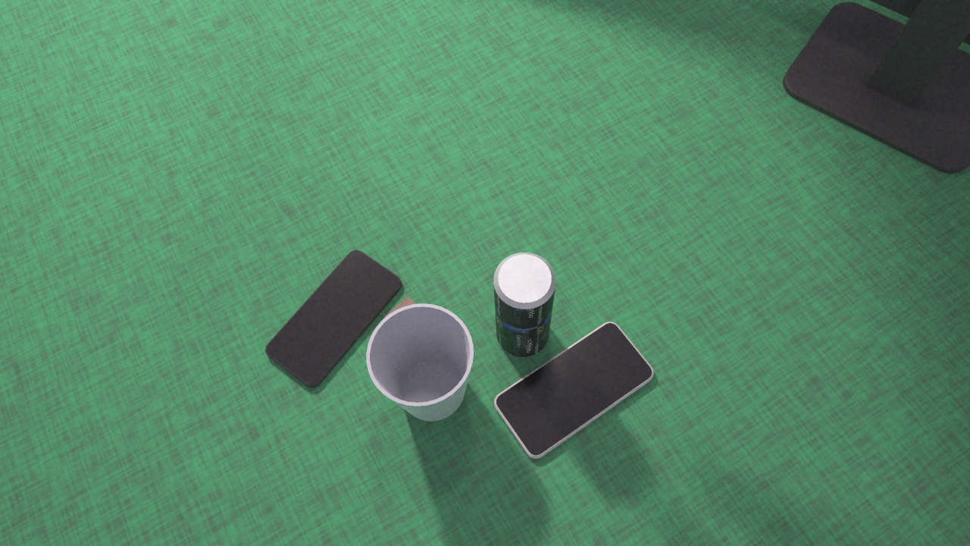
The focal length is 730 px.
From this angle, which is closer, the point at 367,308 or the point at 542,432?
the point at 542,432

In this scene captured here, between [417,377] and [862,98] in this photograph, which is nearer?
[417,377]

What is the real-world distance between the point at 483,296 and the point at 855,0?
609mm

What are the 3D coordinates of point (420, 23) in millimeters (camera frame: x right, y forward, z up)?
(-81, 916, 314)

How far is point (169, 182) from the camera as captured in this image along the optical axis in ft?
2.712

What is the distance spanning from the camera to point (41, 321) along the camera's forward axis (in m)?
0.758

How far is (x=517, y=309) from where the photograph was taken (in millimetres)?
608

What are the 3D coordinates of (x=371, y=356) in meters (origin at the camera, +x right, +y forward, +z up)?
(-0.097, 0.621, -0.072)

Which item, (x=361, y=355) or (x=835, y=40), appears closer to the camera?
(x=361, y=355)

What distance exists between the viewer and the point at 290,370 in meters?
0.718

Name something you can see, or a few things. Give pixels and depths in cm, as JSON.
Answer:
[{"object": "phone", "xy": [333, 318], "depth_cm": 74.0}, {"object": "can", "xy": [524, 303], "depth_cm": 60.5}]

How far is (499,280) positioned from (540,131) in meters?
0.287

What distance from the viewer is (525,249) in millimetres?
776

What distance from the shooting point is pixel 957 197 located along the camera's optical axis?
2.575 ft

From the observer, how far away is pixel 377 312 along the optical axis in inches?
29.22

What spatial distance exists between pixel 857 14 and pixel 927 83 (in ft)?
0.486

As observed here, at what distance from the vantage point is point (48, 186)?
32.66 inches

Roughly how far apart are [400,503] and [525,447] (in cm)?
12.6
